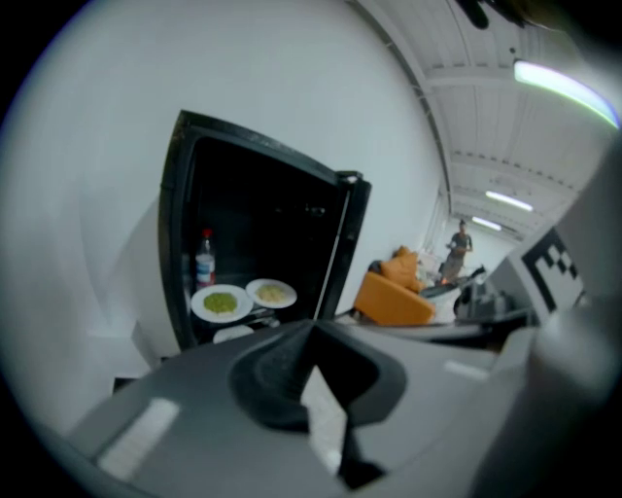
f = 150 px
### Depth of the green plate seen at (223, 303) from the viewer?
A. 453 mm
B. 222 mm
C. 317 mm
C.

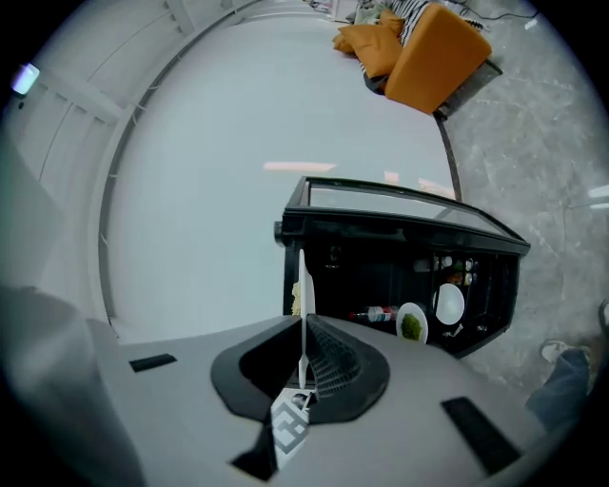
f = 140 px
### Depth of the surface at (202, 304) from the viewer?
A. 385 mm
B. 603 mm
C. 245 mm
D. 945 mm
B.

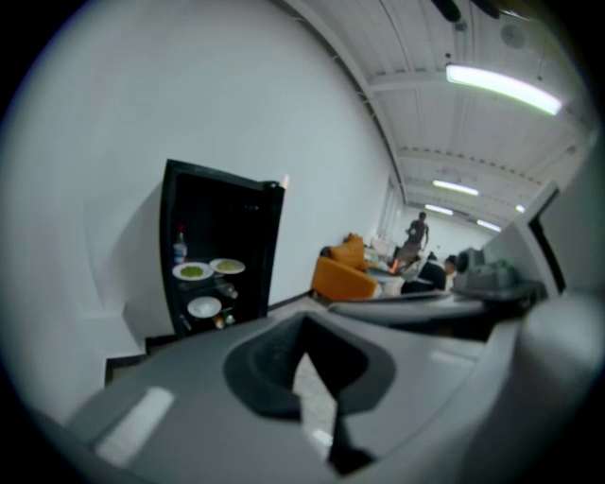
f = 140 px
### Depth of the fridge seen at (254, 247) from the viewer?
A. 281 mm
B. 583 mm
B.

